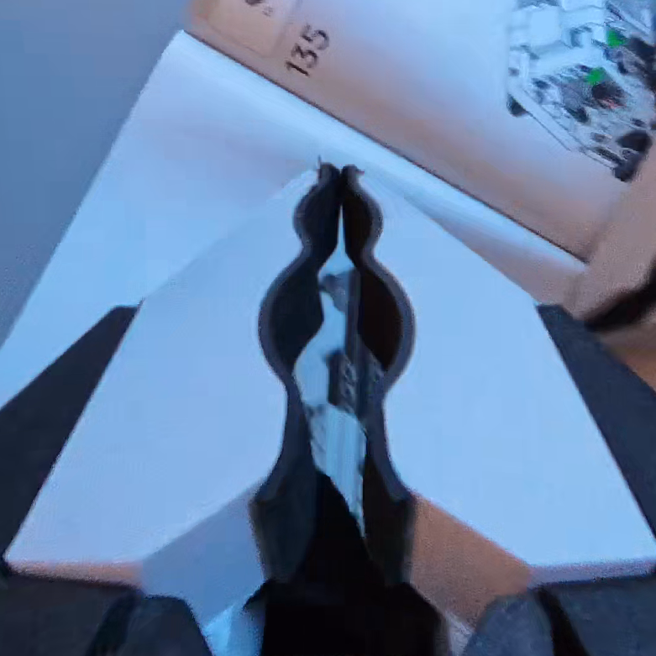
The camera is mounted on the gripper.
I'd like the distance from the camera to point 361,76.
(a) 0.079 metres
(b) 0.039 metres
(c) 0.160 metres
c
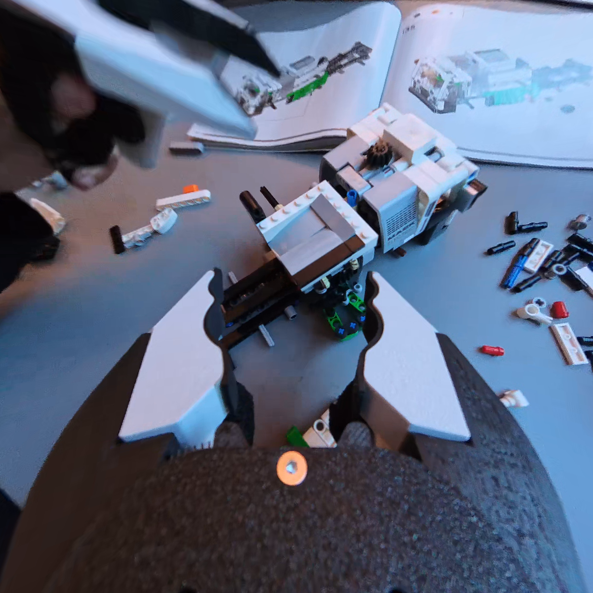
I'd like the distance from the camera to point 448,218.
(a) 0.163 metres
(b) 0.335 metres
a
